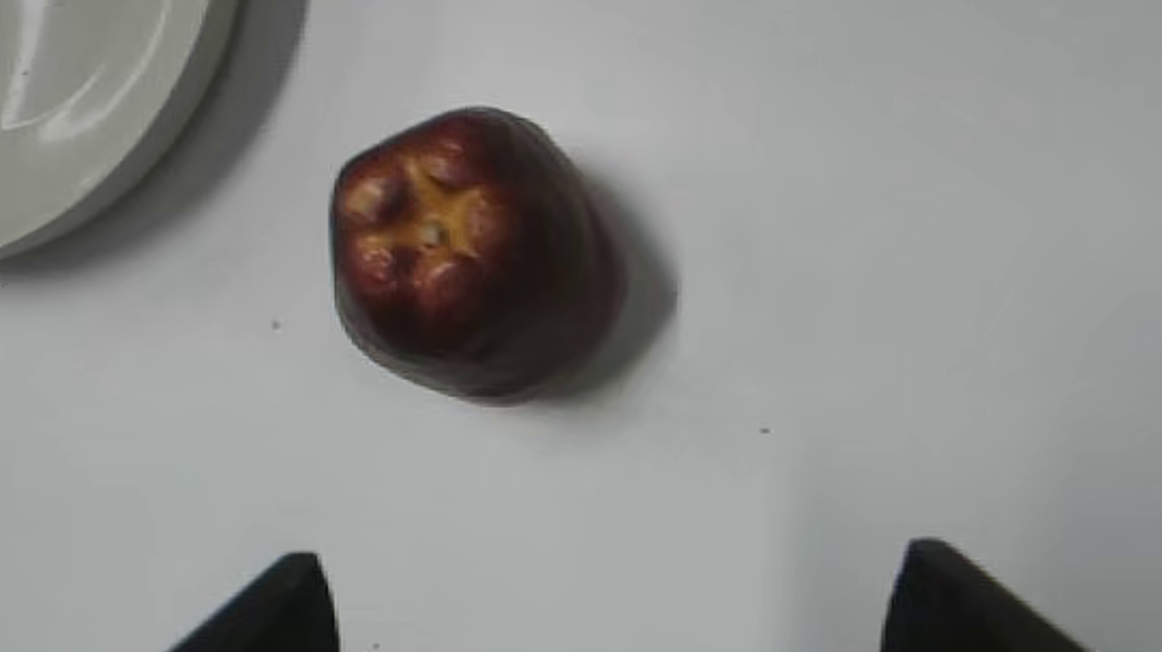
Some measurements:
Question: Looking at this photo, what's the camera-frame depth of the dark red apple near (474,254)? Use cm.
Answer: ~23.2 centimeters

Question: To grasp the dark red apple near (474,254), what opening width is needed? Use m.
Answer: ~0.068 meters

